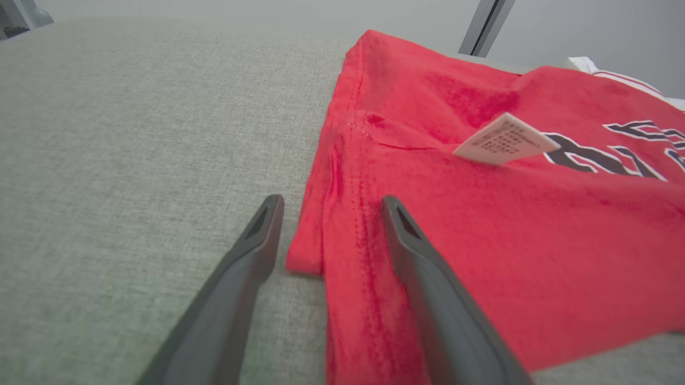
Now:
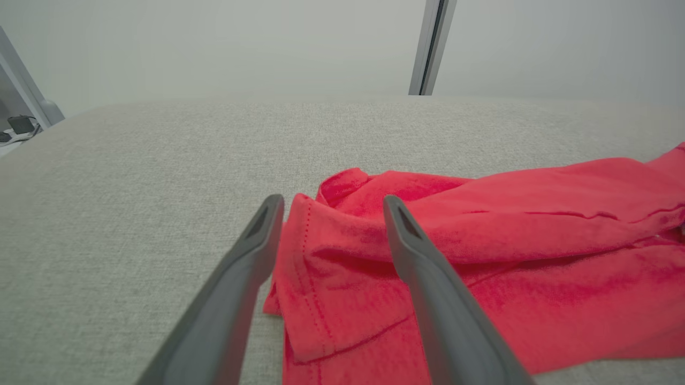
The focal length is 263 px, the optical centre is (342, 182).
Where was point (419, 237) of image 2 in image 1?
on the gripper
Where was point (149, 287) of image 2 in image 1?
[70, 307]
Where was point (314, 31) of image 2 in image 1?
out of view
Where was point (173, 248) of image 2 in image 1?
[121, 240]
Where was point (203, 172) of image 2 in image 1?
[191, 119]
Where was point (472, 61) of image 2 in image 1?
[540, 28]
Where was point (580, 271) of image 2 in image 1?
out of view
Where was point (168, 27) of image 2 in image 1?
out of view
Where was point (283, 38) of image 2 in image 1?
out of view
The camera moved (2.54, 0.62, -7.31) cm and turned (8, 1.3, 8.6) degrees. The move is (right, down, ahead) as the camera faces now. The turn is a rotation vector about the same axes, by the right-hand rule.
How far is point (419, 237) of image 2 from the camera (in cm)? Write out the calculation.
Same point in image 1: it moves with the camera, so can't triangulate
Depth ≈ 8.2 cm
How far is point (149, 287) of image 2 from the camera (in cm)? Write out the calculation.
Same point in image 1: (70, 307)
Lens distortion: too large to triangulate
Depth ≈ 14.6 cm
